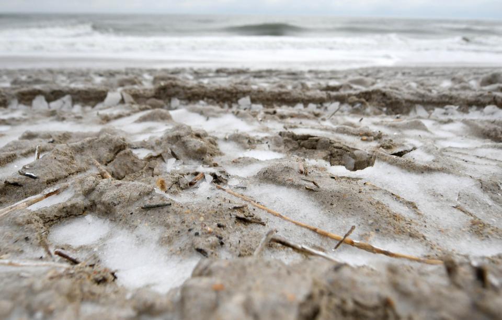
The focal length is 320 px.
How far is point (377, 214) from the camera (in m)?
0.388
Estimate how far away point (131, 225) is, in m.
0.371
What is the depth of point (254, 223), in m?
0.377
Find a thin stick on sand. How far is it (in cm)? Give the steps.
Location: (332, 235)
Opposite edges: (216, 186), (442, 263)
Size in pixels = sqrt((442 - 216)^2 + (263 - 186)^2) = 239 px
True size ≈ 25.0 cm
Distance = focal length * true size / size in pixels = 320 * 25.0 / 239 = 33.5 cm
